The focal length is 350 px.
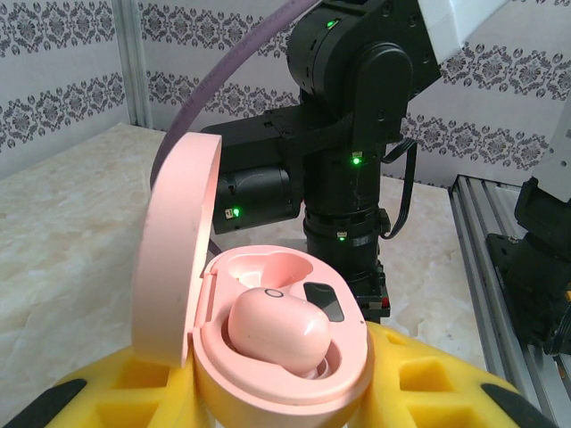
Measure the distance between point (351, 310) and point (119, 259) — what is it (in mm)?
403

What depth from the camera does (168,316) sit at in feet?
0.205

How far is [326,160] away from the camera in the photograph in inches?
9.02

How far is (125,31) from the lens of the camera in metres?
0.731

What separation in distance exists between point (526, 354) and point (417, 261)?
0.155 m

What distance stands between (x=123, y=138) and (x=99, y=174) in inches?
6.22

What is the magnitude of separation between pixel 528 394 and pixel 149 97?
33.80 inches

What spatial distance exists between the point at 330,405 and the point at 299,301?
2.0 cm

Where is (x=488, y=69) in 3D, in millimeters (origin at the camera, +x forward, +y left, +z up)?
(600, -361, 254)

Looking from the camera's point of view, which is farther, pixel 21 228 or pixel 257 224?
pixel 21 228

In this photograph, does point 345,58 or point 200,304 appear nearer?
point 200,304

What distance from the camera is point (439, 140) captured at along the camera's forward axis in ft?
2.240

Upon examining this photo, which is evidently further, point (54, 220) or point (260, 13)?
point (260, 13)

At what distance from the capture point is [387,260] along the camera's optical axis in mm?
466

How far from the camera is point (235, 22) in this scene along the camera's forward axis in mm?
681

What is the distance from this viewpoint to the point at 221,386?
0.209 feet

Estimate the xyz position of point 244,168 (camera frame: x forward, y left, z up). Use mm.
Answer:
(215, 21, 30)

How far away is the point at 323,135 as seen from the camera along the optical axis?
20.6 centimetres

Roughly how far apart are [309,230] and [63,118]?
610 mm

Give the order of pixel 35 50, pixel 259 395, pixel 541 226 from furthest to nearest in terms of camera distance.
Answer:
pixel 35 50 > pixel 541 226 > pixel 259 395

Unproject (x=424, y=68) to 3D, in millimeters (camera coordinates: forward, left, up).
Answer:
(197, -82, 84)

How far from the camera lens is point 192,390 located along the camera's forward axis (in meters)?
0.065

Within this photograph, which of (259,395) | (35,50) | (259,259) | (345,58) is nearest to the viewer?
(259,395)
